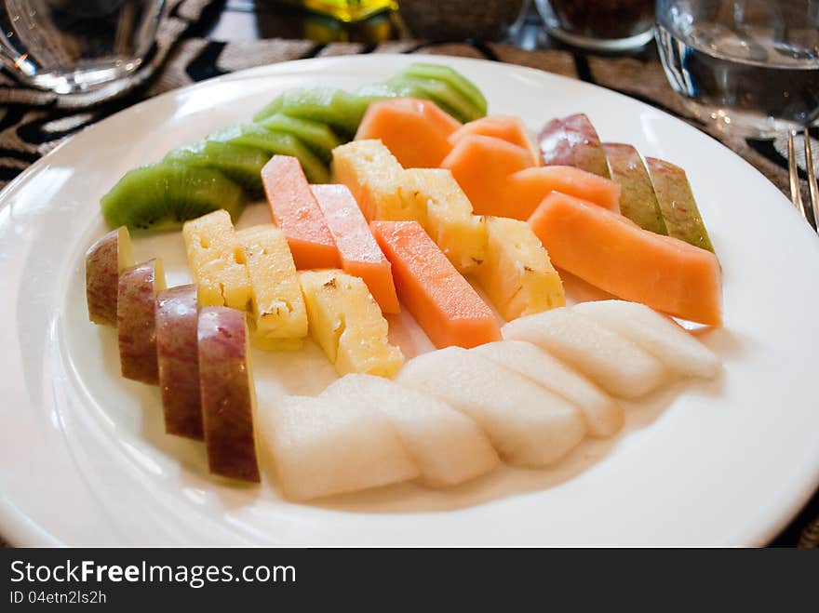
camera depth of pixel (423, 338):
15 in
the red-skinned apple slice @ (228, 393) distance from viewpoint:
12 in
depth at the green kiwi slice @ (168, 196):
16 in
